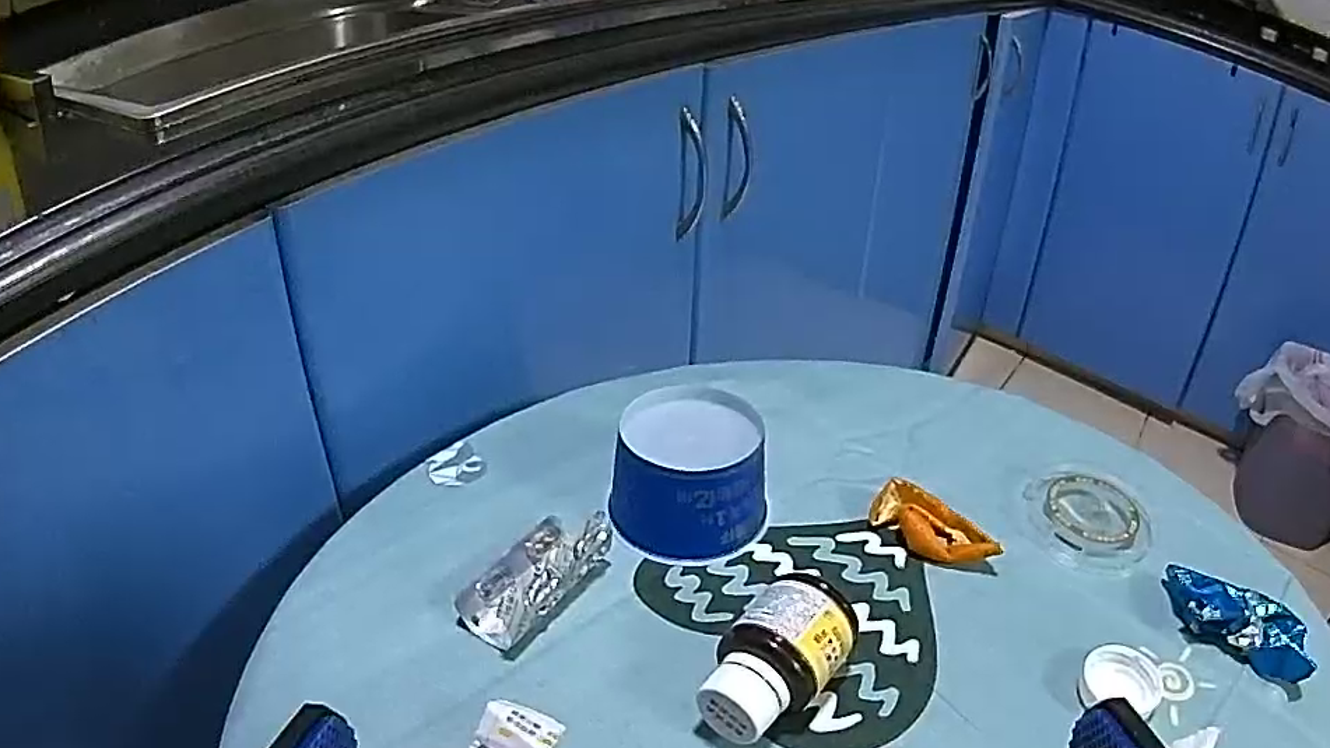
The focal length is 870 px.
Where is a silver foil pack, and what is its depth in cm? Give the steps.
Location: (529, 579)
Endpoints: (473, 636), (605, 517)
Span in the image = √((605 − 473)² + (636 − 517)²) = 178 px
Physical span ≈ 8.0 cm
Distance from the camera = focal length × physical span / span in the image = 870 × 8.0 / 178 = 39.1 cm
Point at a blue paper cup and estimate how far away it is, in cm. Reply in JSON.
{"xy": [688, 492], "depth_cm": 39.3}
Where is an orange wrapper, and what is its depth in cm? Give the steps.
Location: (930, 526)
Endpoints: (876, 493), (979, 563)
Span in the image = √((979 − 876)² + (563 − 493)²) = 125 px
Physical span ≈ 6.5 cm
Distance from the camera = focal length × physical span / span in the image = 870 × 6.5 / 125 = 45.2 cm
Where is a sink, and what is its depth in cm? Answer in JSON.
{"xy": [294, 38], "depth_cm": 71.1}
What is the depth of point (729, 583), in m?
0.406
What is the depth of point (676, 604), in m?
0.393
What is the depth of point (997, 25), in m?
1.100
